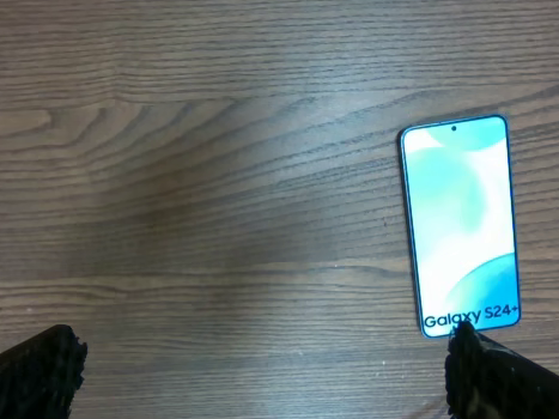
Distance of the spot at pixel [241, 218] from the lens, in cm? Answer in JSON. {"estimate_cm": 28.4}
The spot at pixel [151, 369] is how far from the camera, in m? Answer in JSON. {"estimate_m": 0.297}
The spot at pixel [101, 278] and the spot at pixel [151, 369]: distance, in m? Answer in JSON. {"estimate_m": 0.081}
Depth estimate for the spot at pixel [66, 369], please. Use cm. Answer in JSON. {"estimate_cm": 8.9}
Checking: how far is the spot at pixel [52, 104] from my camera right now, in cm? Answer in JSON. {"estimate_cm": 26.8}
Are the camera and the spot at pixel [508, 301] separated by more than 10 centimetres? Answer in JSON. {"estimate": true}
